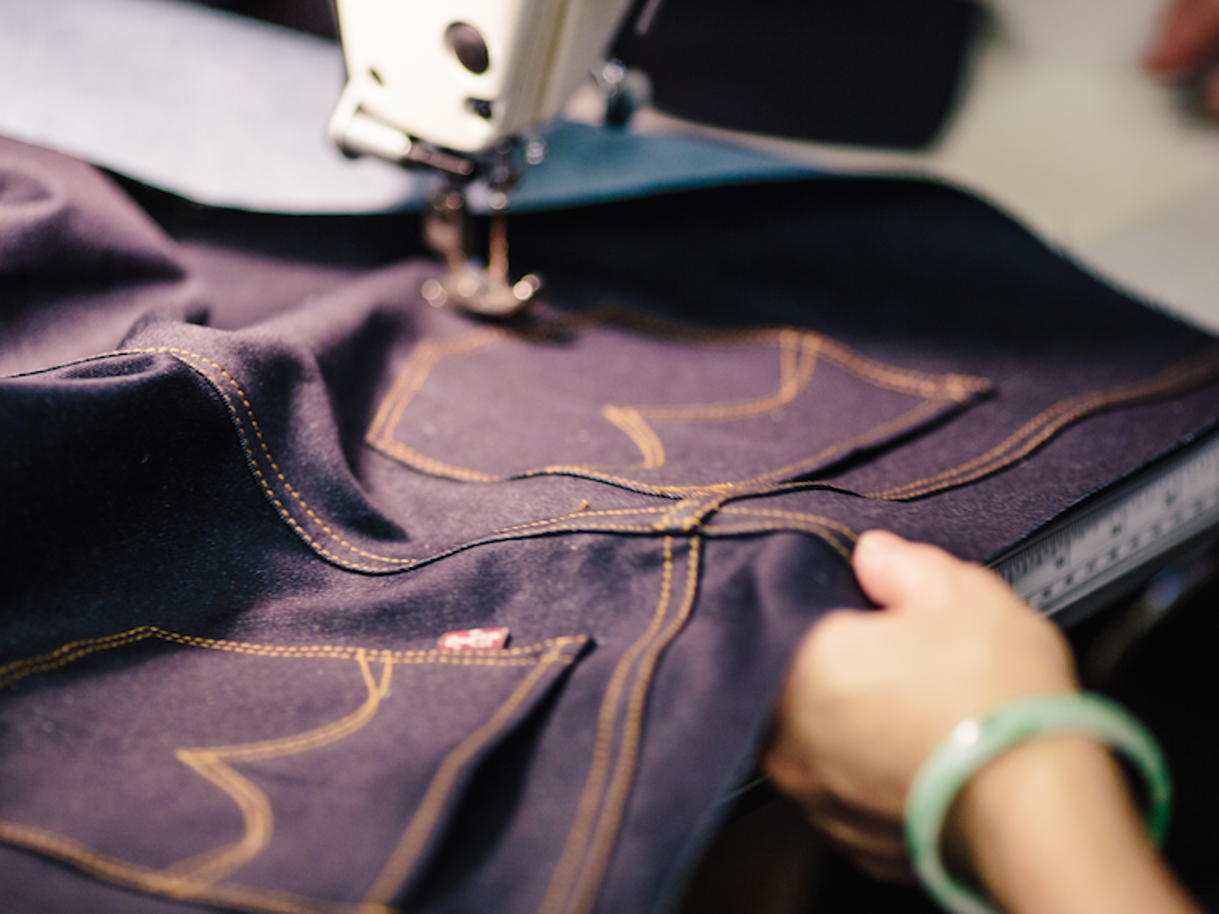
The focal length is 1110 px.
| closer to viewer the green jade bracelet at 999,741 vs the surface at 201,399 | the green jade bracelet at 999,741 |
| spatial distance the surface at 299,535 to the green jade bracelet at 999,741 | 22 cm |
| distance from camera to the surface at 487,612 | 35 cm |
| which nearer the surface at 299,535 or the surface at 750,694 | the surface at 750,694 |
